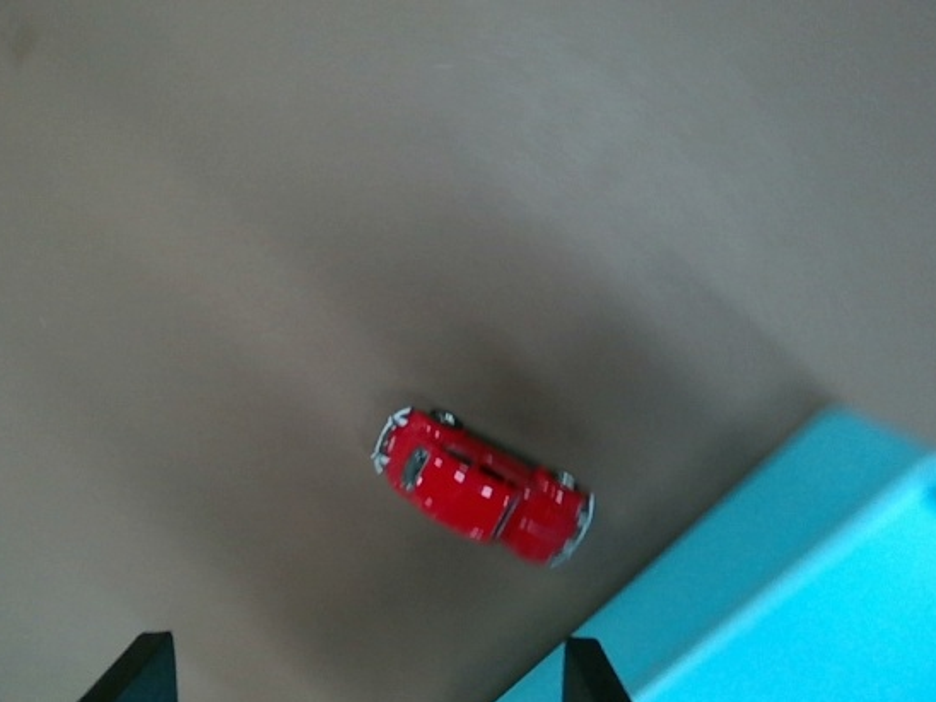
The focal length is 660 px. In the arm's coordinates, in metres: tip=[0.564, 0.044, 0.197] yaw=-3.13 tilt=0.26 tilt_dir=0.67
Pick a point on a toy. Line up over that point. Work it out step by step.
Toy: at (482, 485)
Spot straight below the gripper: (473, 424)
Offset right in the image ≈ 0.009 m
Offset up in the image ≈ -0.021 m
Image right, in the arm's axes = (cos(yaw), sin(yaw)) = (cos(-3.13), sin(-3.13)) = (-1.000, -0.012)
Image up, in the arm's axes = (-sin(yaw), cos(yaw)) = (0.012, -1.000)
Move = offset right × image right + offset up × image up = 0.009 × (-1.000, -0.012) + (-0.021) × (0.012, -1.000) = (-0.009, 0.021) m
Goal = tip + move = (0.564, 0.044) + (-0.009, 0.021) = (0.555, 0.065) m
Length of the move = √((-0.009)² + 0.021²) = 0.023 m
Lined up before the move (within 0.02 m)? 0.023 ≥ 0.02, so no
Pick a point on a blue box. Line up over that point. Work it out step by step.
Blue box: at (825, 600)
Spot straight below the gripper: (473, 424)
Offset right in the image ≈ 0.185 m
Offset up in the image ≈ -0.087 m
Image right, in the arm's axes = (cos(yaw), sin(yaw)) = (cos(-3.13), sin(-3.13)) = (-1.000, -0.012)
Image up, in the arm's axes = (-sin(yaw), cos(yaw)) = (0.012, -1.000)
Move = offset right × image right + offset up × image up = 0.185 × (-1.000, -0.012) + (-0.087) × (0.012, -1.000) = (-0.186, 0.085) m
Goal = tip + move = (0.564, 0.044) + (-0.186, 0.085) = (0.378, 0.129) m
Length of the move = √((-0.186)² + 0.085²) = 0.205 m
Lined up before the move (within 0.02 m)? 0.205 ≥ 0.02, so no
